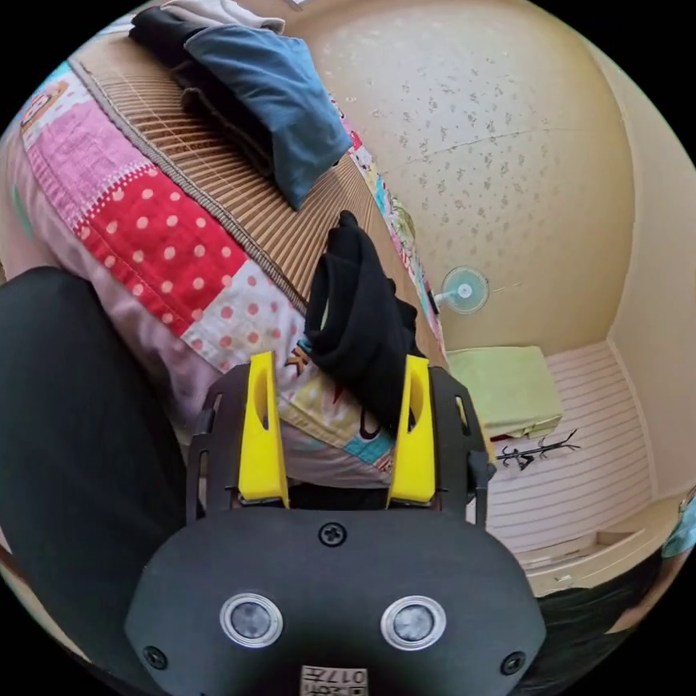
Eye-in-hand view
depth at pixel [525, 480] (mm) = 1780
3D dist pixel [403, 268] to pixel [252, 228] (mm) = 935
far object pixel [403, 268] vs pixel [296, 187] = pixel [403, 268]
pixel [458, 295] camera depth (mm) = 1708
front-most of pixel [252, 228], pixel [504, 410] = pixel [252, 228]
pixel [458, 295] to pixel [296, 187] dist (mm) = 1778
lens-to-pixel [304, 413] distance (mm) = 224
